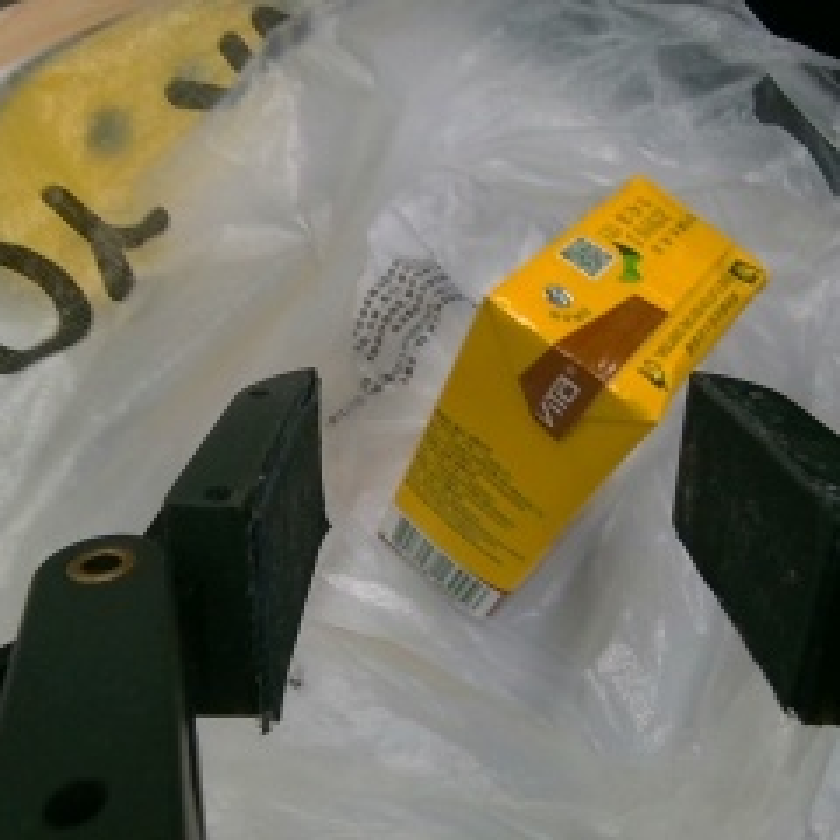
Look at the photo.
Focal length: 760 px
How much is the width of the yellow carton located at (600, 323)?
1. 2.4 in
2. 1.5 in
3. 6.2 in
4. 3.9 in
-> 2
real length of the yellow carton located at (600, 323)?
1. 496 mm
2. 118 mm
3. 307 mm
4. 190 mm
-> 2
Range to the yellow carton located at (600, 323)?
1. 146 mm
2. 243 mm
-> 1
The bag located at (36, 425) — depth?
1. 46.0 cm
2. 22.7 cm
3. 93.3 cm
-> 2
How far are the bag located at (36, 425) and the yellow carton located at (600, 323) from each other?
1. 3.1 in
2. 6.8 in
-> 2
